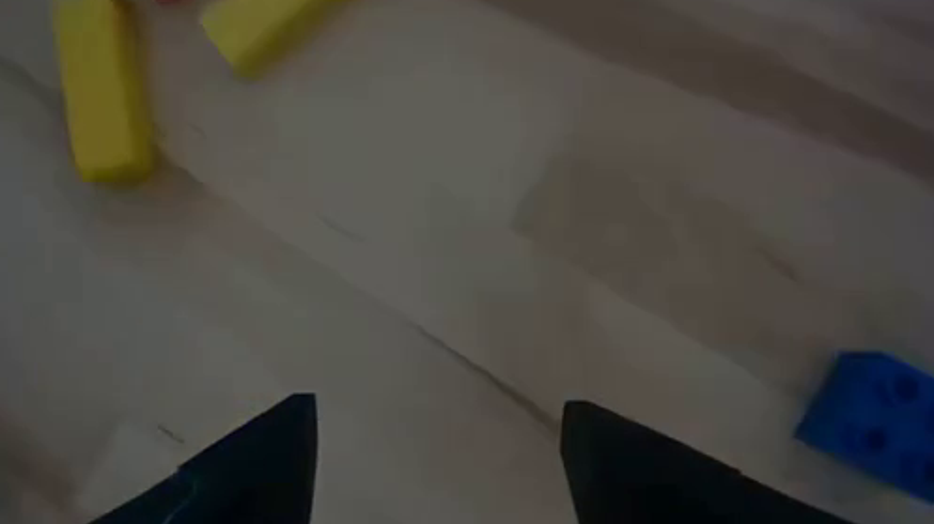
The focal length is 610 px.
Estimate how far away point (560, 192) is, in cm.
20.9
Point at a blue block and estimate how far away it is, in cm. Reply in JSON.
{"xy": [893, 419], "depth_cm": 16.9}
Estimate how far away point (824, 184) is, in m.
0.194
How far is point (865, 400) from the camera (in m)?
0.173
